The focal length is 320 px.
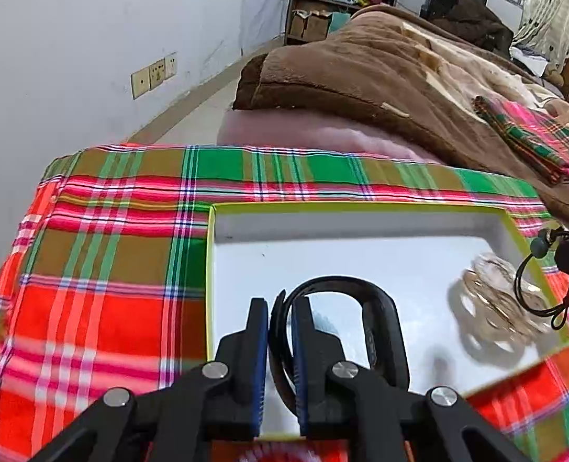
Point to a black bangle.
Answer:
(380, 324)

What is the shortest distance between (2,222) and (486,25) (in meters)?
2.65

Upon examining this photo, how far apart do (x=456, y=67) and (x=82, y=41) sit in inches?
40.10

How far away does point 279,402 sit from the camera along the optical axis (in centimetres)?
16.5

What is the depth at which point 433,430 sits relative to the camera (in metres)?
0.06

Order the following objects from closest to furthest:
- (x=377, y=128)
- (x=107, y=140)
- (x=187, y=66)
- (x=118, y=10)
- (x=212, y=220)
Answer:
(x=212, y=220) < (x=377, y=128) < (x=118, y=10) < (x=107, y=140) < (x=187, y=66)

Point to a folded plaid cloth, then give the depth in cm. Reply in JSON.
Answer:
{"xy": [540, 135], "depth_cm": 58.4}

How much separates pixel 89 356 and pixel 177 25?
1.17m

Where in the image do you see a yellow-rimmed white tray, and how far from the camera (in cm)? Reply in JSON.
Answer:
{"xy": [335, 209], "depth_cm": 23.8}

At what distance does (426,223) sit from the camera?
0.26 m

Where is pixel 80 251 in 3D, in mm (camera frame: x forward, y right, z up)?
(210, -155, -17)

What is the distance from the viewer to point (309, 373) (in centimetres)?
7.8

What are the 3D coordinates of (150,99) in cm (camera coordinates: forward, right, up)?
(100.2, -47.3, 46.6)

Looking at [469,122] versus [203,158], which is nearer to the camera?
[203,158]

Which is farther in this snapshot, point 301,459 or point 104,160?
point 104,160

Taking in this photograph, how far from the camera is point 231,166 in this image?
0.29 m

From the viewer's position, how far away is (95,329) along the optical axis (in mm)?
175

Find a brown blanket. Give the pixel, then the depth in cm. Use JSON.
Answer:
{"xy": [388, 84], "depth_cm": 44.4}

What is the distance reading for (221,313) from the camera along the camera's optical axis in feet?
0.66

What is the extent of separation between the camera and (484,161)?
45.6 cm

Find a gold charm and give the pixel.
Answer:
(540, 287)

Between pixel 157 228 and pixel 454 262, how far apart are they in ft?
0.82
